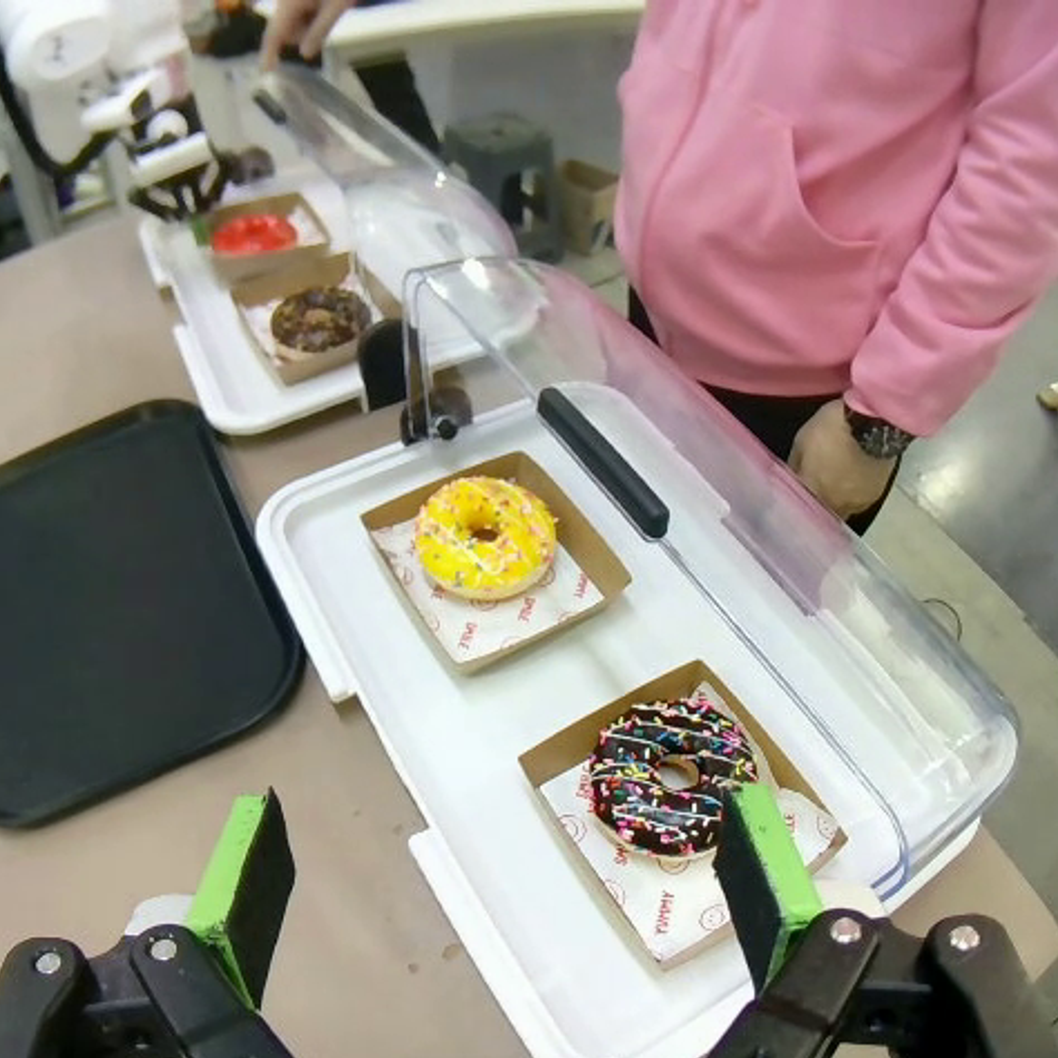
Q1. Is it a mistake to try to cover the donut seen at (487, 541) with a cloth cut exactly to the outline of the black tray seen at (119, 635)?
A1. no

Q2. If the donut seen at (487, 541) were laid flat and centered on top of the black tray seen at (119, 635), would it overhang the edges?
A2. no

